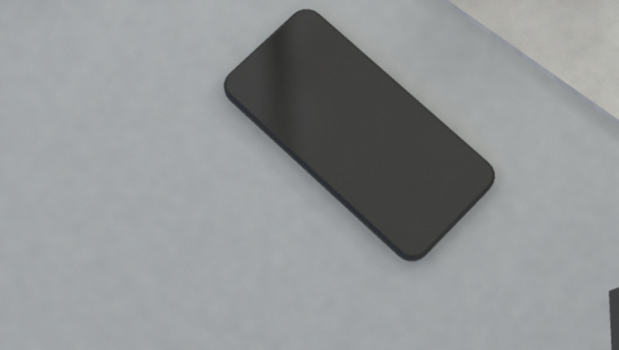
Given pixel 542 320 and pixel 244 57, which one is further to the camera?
pixel 244 57

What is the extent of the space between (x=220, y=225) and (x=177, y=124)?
6.6cm

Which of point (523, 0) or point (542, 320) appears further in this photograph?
point (523, 0)

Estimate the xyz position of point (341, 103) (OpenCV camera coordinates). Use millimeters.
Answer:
(18, -41, 651)

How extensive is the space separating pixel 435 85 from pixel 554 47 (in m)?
0.074

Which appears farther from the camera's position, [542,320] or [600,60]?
[600,60]

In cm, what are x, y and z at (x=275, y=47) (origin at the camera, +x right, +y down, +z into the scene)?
(-2.0, -7.5, 66.2)

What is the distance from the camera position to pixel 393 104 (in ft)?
2.136

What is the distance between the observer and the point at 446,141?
644 millimetres

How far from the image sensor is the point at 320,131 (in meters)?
0.646

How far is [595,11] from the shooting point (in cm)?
67.3

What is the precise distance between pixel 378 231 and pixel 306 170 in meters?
0.054

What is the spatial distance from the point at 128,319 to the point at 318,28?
0.201 metres

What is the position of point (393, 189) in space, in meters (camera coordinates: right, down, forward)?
(0.047, 0.008, 0.635)

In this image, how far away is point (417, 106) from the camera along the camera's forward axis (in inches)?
25.63

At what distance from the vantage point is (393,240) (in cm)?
62.6

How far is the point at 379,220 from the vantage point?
629 mm

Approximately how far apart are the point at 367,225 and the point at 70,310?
0.170m

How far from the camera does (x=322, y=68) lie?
2.158 ft

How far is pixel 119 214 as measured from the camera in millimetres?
638
